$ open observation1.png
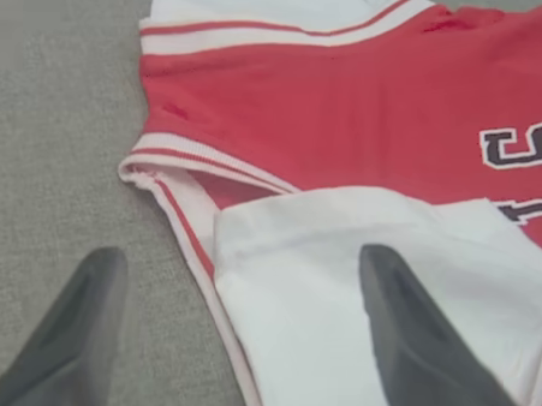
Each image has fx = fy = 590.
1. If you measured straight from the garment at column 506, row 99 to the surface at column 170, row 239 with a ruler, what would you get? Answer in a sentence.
The actual distance between the garment at column 506, row 99 and the surface at column 170, row 239 is close to 17.1 centimeters.
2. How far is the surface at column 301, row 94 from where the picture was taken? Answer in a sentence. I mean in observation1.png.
Seen from the camera, the surface at column 301, row 94 lies at a depth of 24.6 centimeters.
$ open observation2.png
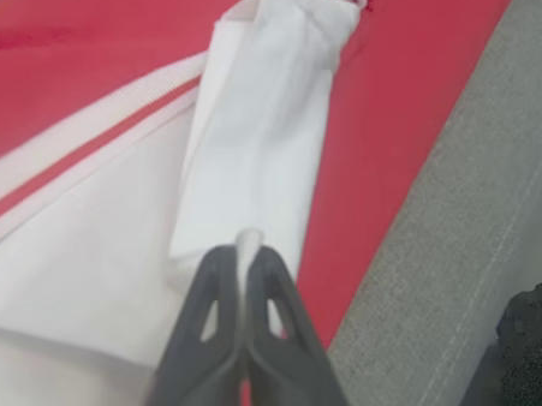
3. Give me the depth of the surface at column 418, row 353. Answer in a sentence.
By my estimate, the surface at column 418, row 353 is 20.0 centimeters from the camera.
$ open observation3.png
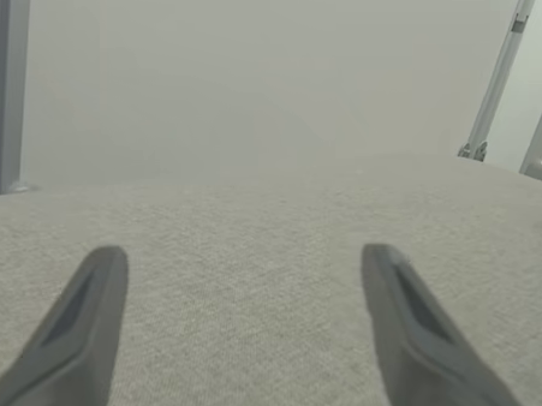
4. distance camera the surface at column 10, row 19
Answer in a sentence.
Relative to the camera, the surface at column 10, row 19 sits at a depth of 50.8 centimeters.
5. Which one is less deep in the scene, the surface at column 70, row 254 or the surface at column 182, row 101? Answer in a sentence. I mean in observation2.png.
Weighing the surface at column 70, row 254 against the surface at column 182, row 101 for camera distance, the nearer is the surface at column 70, row 254.
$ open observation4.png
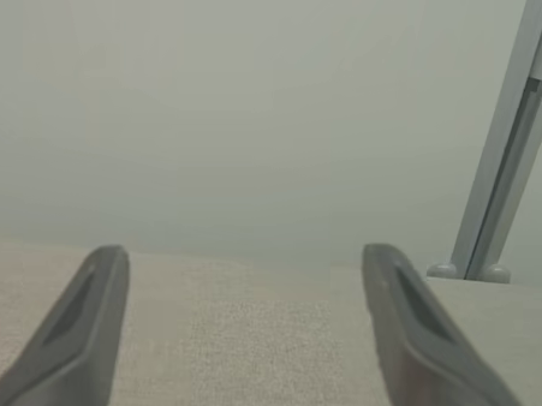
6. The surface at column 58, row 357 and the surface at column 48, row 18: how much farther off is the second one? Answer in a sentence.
The difference in camera distance, the surface at column 48, row 18 minus the surface at column 58, row 357, is 54.0 centimeters.
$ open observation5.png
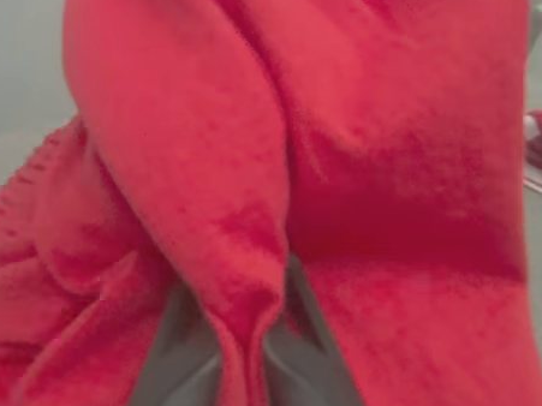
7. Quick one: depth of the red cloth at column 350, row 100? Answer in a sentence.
The distance from the camera to the red cloth at column 350, row 100 is 10.1 centimeters.
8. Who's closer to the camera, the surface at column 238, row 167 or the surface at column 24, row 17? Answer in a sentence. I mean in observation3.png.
Between the surface at column 238, row 167 and the surface at column 24, row 17, the lens is nearest to the surface at column 24, row 17.
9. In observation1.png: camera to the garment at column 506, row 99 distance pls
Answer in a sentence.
Measured from the camera, the garment at column 506, row 99 is 27.3 centimeters away.
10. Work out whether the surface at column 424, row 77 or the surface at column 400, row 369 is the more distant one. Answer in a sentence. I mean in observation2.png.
As for the surface at column 424, row 77 and the surface at column 400, row 369, the farther away is the surface at column 424, row 77.
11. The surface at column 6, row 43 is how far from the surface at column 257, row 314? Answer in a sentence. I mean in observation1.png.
The distance separating the surface at column 257, row 314 and the surface at column 6, row 43 is roughly 16.4 centimeters.
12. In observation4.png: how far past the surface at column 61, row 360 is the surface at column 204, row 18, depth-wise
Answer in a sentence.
Compared with the surface at column 61, row 360, the surface at column 204, row 18 is farther from the lens by 55.8 centimeters.
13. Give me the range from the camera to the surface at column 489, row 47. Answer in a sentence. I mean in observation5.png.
The camera depth at the surface at column 489, row 47 is 10.1 centimeters.
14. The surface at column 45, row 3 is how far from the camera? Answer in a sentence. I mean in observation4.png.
The depth of the surface at column 45, row 3 is 60.9 centimeters.
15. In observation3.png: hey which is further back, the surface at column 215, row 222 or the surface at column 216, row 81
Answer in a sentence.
When the surface at column 215, row 222 and the surface at column 216, row 81 are compared by camera distance, the farther is the surface at column 216, row 81.
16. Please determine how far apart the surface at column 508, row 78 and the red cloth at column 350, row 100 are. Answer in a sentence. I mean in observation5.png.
The red cloth at column 350, row 100 lies at a distance from the surface at column 508, row 78 of about 2.7 centimeters.
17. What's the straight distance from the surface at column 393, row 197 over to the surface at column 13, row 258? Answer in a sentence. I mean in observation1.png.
The straight-line distance between the surface at column 393, row 197 and the surface at column 13, row 258 is 12.5 centimeters.
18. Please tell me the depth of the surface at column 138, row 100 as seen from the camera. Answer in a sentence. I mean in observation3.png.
The camera depth at the surface at column 138, row 100 is 63.8 centimeters.
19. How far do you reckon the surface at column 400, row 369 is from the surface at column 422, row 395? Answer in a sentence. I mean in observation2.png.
The surface at column 400, row 369 and the surface at column 422, row 395 sit about 1.1 centimeters from each other.
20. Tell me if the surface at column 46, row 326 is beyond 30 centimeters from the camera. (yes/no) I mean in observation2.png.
no
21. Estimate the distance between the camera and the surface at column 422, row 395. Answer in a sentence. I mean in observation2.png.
The z-distance from the camera to the surface at column 422, row 395 is 19.5 centimeters.
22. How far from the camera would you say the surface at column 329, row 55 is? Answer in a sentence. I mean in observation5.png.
The distance between the camera and the surface at column 329, row 55 comes out to 10.3 centimeters.
